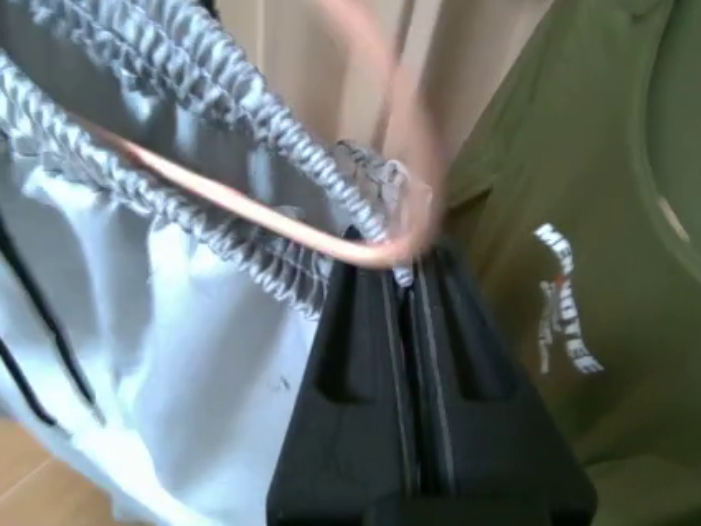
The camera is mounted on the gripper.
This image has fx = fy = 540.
Is the spot at column 101, row 518 nearer to the camera than the spot at column 685, row 429, or the other way round? spot at column 685, row 429
Is the spot at column 500, row 249 nearer to the camera than the spot at column 627, row 470, or the other way round? spot at column 627, row 470
Is the spot at column 670, row 22 nearer to the camera than the spot at column 578, row 385, or the other way round? spot at column 670, row 22
